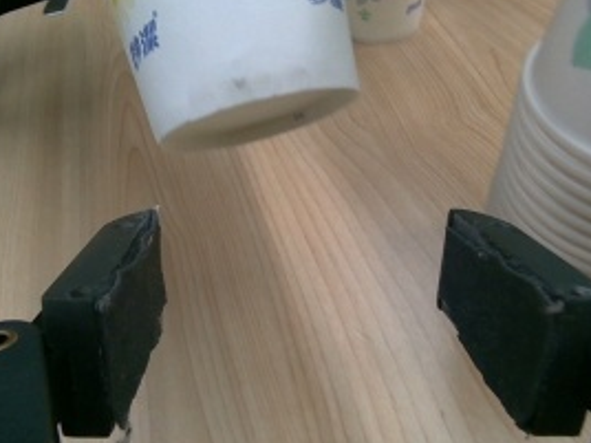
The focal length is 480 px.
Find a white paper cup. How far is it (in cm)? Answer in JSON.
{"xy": [234, 25], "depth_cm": 9.7}
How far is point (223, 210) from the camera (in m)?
0.248
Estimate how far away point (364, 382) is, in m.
0.181
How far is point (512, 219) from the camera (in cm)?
14.9
